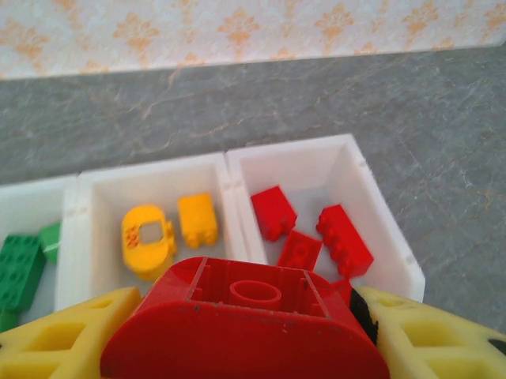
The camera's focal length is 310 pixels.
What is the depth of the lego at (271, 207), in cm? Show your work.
True size ≈ 4.5 cm
Edge pixels: (265, 190), (282, 234)
Size in pixels = √((282 - 265)² + (234 - 190)²) = 47 px
Depth = focal length · true size / size in pixels = 310 · 4.5 / 47 = 29.7 cm
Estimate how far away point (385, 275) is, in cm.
25.1
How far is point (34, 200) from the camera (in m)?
0.245
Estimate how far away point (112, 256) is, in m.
0.261
